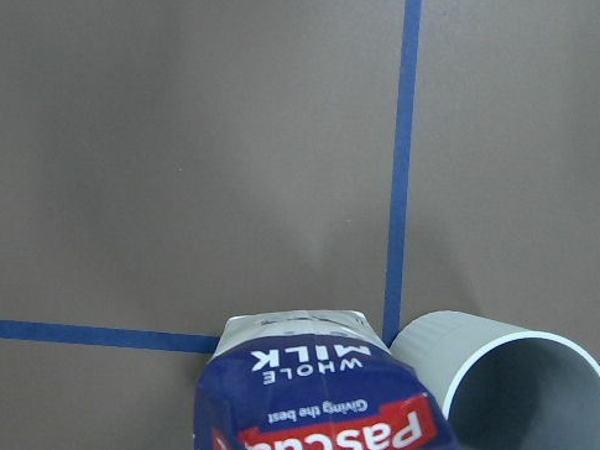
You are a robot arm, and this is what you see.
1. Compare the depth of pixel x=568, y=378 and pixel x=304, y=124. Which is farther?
pixel x=304, y=124
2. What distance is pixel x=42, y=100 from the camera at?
31.6 cm
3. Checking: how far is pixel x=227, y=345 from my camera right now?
25.7 cm
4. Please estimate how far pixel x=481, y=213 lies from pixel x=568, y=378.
11.2 cm
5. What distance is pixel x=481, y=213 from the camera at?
35.2 cm
